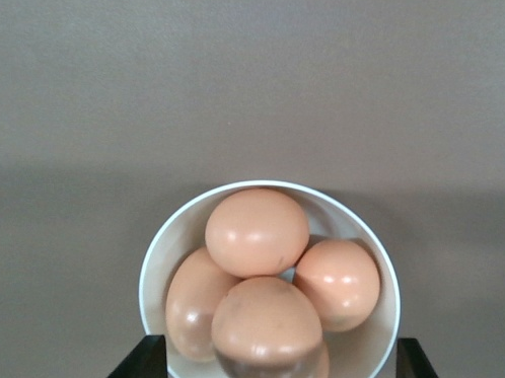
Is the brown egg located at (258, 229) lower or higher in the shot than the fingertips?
higher
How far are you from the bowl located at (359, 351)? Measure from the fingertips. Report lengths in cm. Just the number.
4.4
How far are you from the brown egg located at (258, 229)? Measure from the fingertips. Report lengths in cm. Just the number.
5.0
